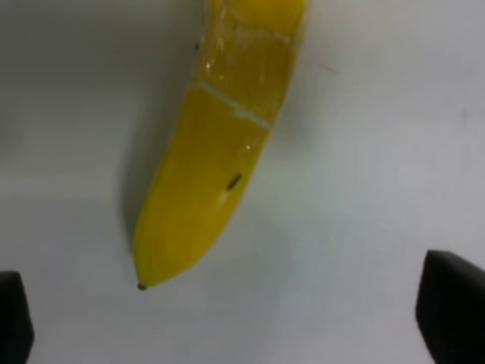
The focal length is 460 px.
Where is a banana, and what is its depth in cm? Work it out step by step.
Location: (220, 167)
Opposite edges: (175, 128), (260, 156)
Size in the image = √((260 − 175)² + (156 − 128)²) = 89 px
Real size ≈ 3.1 cm
Depth = focal length × real size / size in the image = 460 × 3.1 / 89 = 16.0 cm
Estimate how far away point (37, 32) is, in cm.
16.8
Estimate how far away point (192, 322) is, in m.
0.212
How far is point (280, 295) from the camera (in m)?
0.210
